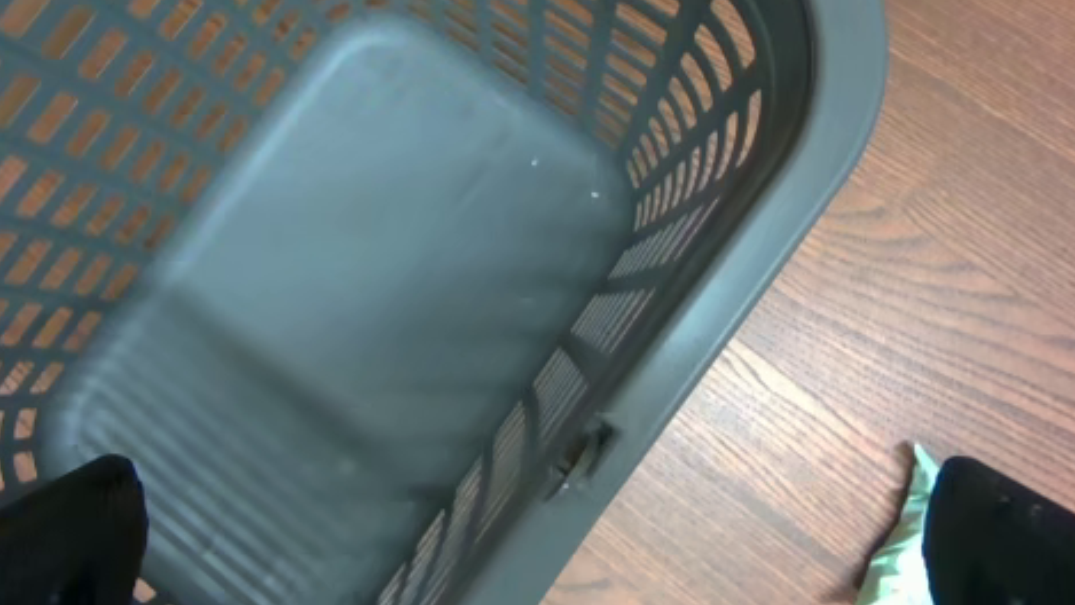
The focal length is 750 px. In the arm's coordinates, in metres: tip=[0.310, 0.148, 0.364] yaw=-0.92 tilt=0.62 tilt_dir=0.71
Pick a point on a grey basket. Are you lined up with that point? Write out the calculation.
Grey basket: at (429, 72)
Spot straight below the gripper: (546, 387)
Gap right in the picture ≈ -0.074 m
Gap up in the picture ≈ 0.196 m
Picture right, in the arm's axes = (cos(yaw), sin(yaw)) = (cos(-0.92), sin(-0.92)) = (0.606, -0.796)
Picture up, in the arm's axes = (-sin(yaw), cos(yaw)) = (0.796, 0.606)
Move = gap right × picture right + gap up × picture up = -0.074 × (0.606, -0.796) + 0.196 × (0.796, 0.606) = (0.111, 0.178) m
Target = tip + move = (0.310, 0.148) + (0.111, 0.178) = (0.421, 0.326) m
Distance to move = √(0.111² + 0.178²) = 0.210 m
Lined up (within 0.02 m)? 0.210 ≥ 0.02, so no
